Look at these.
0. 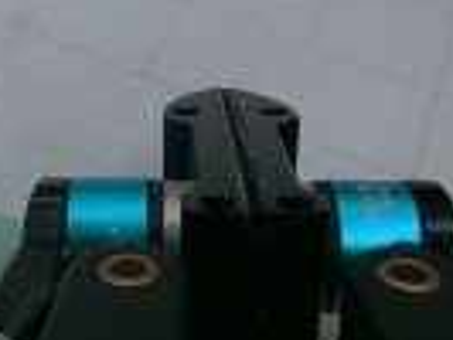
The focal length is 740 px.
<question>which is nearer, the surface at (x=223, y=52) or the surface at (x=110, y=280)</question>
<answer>surface at (x=110, y=280)</answer>
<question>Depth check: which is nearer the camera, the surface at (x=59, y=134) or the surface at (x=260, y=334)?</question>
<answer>surface at (x=260, y=334)</answer>
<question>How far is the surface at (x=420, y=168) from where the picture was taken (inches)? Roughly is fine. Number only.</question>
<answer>5</answer>
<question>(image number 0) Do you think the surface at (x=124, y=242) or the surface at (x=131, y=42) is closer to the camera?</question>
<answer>surface at (x=124, y=242)</answer>
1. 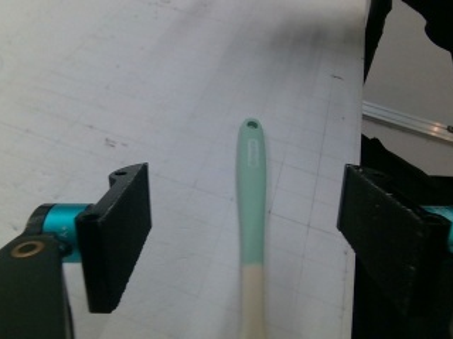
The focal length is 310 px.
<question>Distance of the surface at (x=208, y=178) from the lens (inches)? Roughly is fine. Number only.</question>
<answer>8</answer>
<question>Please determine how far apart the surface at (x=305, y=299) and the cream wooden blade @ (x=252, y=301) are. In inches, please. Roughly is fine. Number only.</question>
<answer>1</answer>
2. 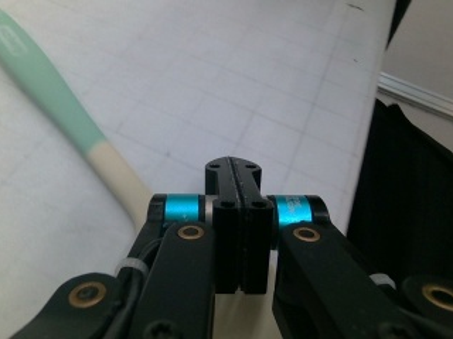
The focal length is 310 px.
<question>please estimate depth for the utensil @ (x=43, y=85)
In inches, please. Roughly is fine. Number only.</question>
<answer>5</answer>
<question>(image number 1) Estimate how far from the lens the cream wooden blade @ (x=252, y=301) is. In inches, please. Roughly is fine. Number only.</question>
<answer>6</answer>
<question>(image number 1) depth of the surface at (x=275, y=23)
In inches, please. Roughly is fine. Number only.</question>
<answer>13</answer>
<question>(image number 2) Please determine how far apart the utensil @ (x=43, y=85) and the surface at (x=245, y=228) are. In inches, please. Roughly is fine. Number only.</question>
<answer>4</answer>
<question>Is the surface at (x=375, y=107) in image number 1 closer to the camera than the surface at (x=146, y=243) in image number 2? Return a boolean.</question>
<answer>False</answer>
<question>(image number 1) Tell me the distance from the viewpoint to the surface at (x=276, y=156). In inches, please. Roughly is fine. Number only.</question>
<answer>8</answer>
